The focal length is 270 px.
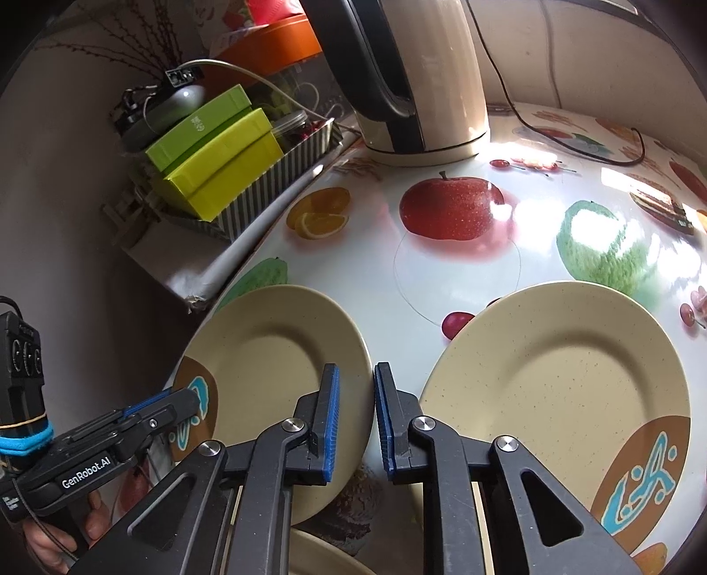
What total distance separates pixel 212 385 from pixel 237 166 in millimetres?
258

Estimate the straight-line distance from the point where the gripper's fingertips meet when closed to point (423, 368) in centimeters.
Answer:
3.4

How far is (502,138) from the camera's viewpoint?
223 millimetres

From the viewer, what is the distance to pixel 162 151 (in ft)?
0.752

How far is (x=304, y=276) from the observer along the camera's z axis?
0.646 feet

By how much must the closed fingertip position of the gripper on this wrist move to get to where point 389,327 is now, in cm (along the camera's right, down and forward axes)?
(1.9, -2.2, 2.1)

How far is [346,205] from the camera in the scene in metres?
0.231

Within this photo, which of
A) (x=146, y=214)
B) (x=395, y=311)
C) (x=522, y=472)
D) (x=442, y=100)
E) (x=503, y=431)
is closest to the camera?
(x=522, y=472)

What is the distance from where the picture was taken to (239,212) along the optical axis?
0.270 meters

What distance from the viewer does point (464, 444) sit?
71mm

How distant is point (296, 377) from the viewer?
146 mm

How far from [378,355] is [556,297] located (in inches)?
3.89

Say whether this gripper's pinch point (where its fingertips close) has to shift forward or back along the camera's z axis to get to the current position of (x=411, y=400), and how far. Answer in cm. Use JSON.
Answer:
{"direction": "back", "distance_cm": 3.7}

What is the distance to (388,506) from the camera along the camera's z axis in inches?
3.83

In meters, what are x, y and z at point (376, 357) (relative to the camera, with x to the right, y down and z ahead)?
(0.013, 0.030, 0.143)

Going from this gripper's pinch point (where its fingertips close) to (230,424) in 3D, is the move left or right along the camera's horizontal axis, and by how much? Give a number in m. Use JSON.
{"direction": "left", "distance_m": 0.076}

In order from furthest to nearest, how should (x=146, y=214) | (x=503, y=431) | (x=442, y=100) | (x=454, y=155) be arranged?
(x=146, y=214) > (x=454, y=155) > (x=442, y=100) > (x=503, y=431)

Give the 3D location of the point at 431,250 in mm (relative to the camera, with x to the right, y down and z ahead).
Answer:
(51, -33, 170)

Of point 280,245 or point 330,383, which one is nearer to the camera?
point 330,383

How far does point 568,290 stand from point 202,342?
0.752ft

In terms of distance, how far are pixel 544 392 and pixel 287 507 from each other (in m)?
0.110

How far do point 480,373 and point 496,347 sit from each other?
14mm

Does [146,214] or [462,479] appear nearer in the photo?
[462,479]

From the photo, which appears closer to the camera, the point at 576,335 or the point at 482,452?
the point at 482,452

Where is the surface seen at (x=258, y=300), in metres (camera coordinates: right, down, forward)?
(-0.063, 0.000, 0.173)

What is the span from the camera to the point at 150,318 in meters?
0.761

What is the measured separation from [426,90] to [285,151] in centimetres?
22.5
